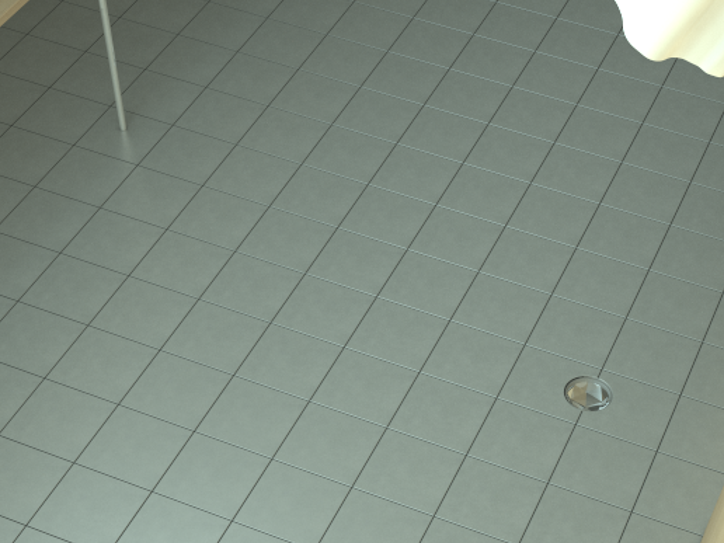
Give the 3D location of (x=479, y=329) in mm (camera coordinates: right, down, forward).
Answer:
(471, 222, 5000)

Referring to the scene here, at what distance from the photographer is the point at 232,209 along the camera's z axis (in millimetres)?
5537

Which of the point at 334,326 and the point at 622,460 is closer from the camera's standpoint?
the point at 622,460

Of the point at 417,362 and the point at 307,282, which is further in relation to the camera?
the point at 307,282

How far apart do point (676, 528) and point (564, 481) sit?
1.45 ft

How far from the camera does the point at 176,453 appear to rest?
175 inches

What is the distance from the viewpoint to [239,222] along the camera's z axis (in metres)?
5.47

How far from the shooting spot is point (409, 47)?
6.51 m

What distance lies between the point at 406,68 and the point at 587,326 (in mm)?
1889

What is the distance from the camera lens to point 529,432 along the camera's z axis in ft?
15.0

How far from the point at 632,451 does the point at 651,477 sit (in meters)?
0.14

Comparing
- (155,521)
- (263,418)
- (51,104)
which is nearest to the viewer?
(155,521)

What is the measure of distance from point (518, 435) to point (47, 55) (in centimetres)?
317

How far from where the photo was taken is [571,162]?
5.85 m

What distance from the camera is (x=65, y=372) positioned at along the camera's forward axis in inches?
188

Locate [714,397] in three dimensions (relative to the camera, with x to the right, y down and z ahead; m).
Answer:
(1.37, 0.46, 4.74)

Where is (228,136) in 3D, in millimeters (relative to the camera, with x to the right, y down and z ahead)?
(-603, -565, 5927)

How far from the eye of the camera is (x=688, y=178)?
578 centimetres

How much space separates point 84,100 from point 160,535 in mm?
2595

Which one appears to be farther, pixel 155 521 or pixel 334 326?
pixel 334 326

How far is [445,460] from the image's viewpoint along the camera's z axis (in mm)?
4456

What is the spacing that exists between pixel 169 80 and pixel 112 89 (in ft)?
0.87

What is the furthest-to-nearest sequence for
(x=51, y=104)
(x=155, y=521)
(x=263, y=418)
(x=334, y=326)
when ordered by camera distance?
(x=51, y=104) > (x=334, y=326) > (x=263, y=418) > (x=155, y=521)
